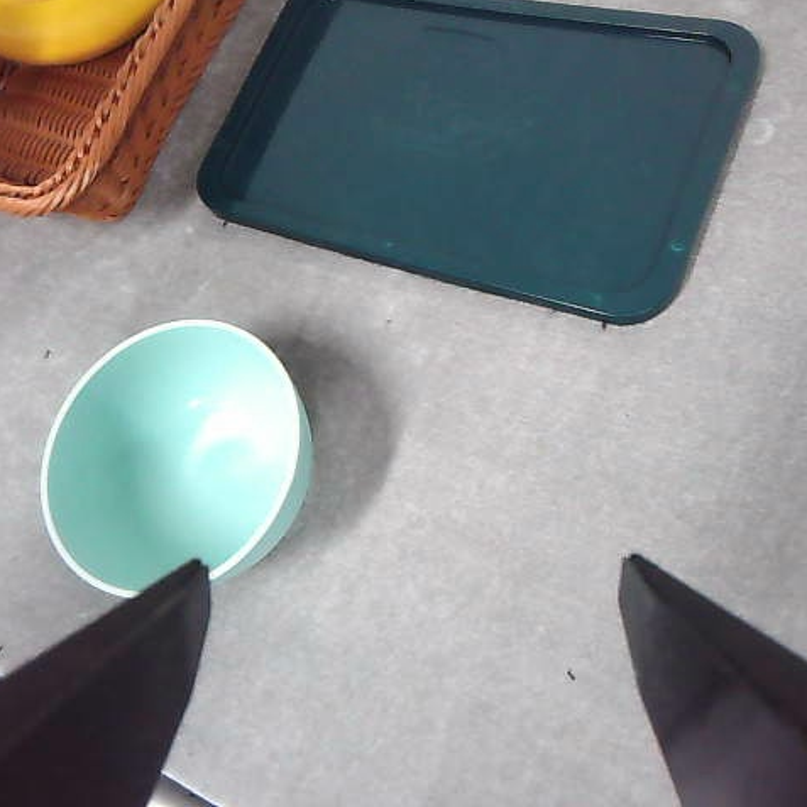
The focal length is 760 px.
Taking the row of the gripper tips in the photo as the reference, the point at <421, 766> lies below it.
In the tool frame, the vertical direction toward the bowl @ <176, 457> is down.
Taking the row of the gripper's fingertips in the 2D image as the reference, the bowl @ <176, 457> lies above it.
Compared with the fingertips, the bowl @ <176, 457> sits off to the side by 118 mm to the left.
